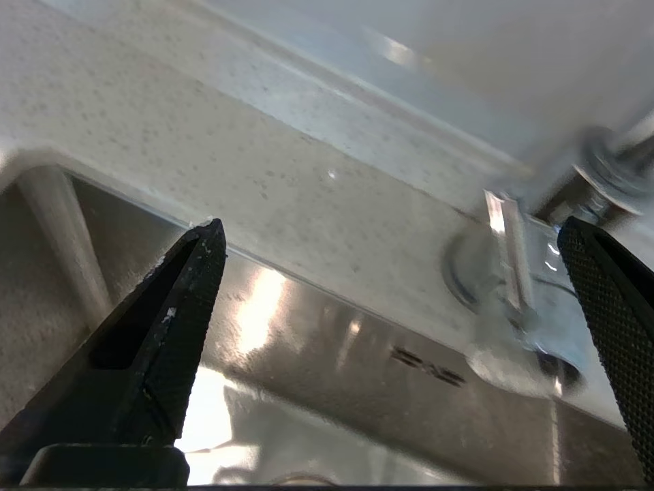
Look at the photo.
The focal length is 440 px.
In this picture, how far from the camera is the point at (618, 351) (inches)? I'd estimate 3.5in.
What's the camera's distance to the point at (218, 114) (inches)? Depth: 10.9in.
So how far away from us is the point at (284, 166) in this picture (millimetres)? Depth: 271mm.
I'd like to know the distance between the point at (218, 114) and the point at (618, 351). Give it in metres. It comes to 0.248m.
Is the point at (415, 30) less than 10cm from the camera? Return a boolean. False
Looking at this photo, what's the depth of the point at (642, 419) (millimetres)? 80mm.
